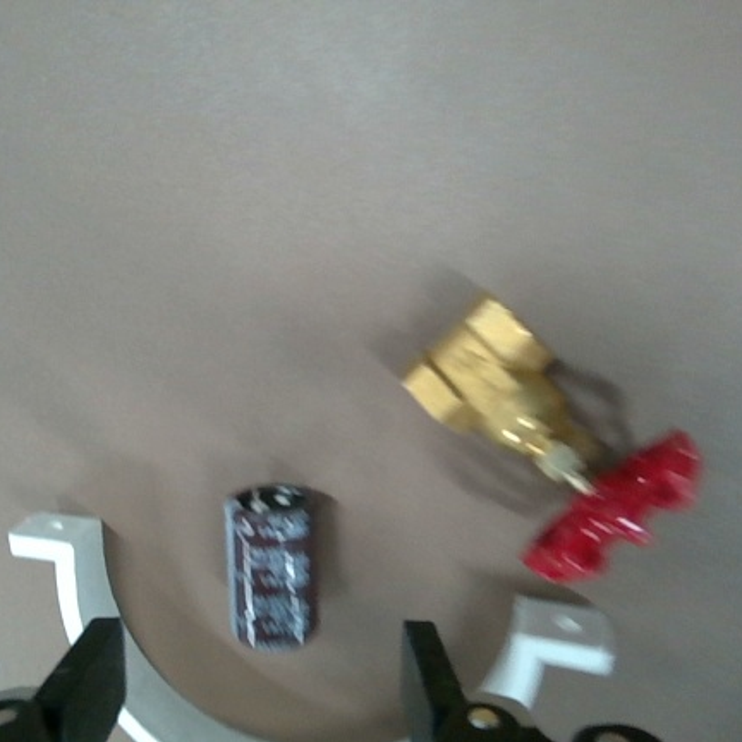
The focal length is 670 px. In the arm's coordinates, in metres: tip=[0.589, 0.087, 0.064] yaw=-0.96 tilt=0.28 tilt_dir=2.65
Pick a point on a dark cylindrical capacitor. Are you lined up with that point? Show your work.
Dark cylindrical capacitor: pixel (268, 519)
Going straight down, the gripper lands at: (306, 587)
Error right in the image: about -0.010 m
Error up in the image: about 0.022 m
Image right, in the arm's axes = (cos(yaw), sin(yaw)) = (cos(-0.96), sin(-0.96)) = (0.574, -0.819)
Image up, in the arm's axes = (-sin(yaw), cos(yaw)) = (0.819, 0.574)
Move = error right * image right + error up * image up = -0.010 * (0.574, -0.819) + 0.022 * (0.819, 0.574) = (0.012, 0.021) m
Goal = tip + move = (0.589, 0.087) + (0.012, 0.021) = (0.601, 0.108) m
Length of the move = sqrt(0.012^2 + 0.021^2) = 0.024 m
Lined up (within 0.02 m)? 0.024 >= 0.02, so no
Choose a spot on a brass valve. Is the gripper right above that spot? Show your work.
Brass valve: pixel (478, 382)
Going straight down, the gripper lands at: (306, 587)
Error right in the image: about 0.050 m
Error up in the image: about 0.066 m
Image right, in the arm's axes = (cos(yaw), sin(yaw)) = (cos(-0.96), sin(-0.96)) = (0.574, -0.819)
Image up, in the arm's axes = (-sin(yaw), cos(yaw)) = (0.819, 0.574)
Move = error right * image right + error up * image up = 0.050 * (0.574, -0.819) + 0.066 * (0.819, 0.574) = (0.083, -0.003) m
Goal = tip + move = (0.589, 0.087) + (0.083, -0.003) = (0.672, 0.084) m
Length of the move = sqrt(0.083^2 + (-0.003)^2) = 0.083 m
Lined up (within 0.02 m)? 0.083 >= 0.02, so no
